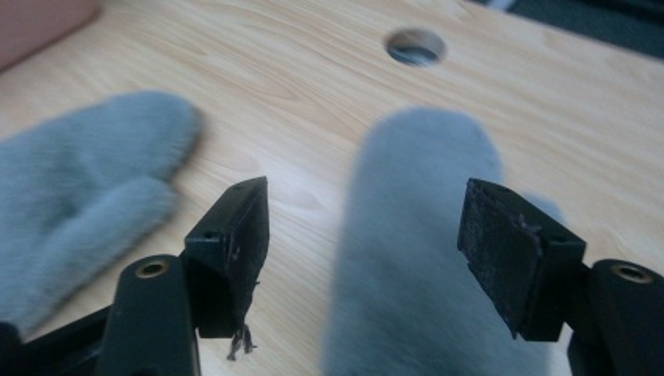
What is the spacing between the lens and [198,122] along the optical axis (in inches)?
9.63

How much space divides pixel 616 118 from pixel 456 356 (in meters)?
0.203

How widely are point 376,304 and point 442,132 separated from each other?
106 mm

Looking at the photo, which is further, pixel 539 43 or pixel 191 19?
pixel 191 19

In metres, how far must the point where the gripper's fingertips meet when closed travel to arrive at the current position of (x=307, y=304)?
0.085

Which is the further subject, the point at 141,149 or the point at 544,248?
the point at 141,149

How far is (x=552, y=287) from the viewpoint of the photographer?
69 mm

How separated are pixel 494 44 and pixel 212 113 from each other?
233 mm

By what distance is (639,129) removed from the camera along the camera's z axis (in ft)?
0.749

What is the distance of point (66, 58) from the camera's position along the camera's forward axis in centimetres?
28.8

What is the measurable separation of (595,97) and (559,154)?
66 millimetres

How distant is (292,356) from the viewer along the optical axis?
163 millimetres

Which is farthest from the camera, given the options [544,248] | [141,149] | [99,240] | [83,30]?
[83,30]

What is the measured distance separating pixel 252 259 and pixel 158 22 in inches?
12.37

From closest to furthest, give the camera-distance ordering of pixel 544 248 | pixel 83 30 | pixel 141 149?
1. pixel 544 248
2. pixel 141 149
3. pixel 83 30

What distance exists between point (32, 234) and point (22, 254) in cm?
1.0

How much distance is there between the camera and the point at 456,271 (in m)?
0.174

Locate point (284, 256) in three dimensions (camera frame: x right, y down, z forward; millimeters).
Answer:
(-26, 38, 190)

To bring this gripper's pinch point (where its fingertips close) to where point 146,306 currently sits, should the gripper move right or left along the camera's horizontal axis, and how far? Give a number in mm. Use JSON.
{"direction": "left", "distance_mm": 40}

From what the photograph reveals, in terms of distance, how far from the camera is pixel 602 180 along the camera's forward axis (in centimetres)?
20.8

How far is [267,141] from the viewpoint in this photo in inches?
9.17

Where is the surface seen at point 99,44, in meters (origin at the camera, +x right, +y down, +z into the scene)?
(-0.204, -0.126, 0.297)

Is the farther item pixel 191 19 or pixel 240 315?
pixel 191 19

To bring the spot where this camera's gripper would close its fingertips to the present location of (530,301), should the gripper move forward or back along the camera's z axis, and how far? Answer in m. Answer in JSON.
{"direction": "back", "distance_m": 0.041}

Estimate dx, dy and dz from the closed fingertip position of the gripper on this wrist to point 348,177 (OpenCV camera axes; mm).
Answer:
(2, -13, 103)

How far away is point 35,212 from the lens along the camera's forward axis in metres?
0.174

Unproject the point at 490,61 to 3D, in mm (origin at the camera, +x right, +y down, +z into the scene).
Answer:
(127, -100, 269)
